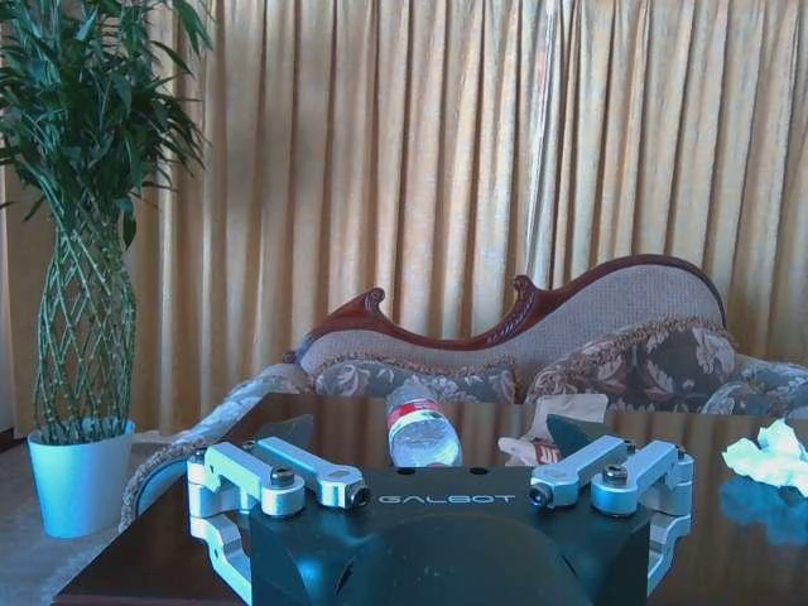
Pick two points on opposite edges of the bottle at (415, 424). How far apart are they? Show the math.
Actual span ≈ 6.4 cm
Edges: (386, 426), (449, 422)
Apparent span = √((449 - 386)² + (426 - 422)²) = 63 px
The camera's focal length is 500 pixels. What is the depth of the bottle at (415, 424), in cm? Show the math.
Depth = focal length × actual span / apparent span = 500 × 6.4 / 63 = 50.8 cm
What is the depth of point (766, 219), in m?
2.438
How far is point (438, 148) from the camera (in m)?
2.364
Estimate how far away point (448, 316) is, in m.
2.457
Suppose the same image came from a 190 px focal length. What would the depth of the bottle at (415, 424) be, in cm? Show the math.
Depth = focal length × actual span / apparent span = 190 × 6.4 / 63 = 19.3 cm
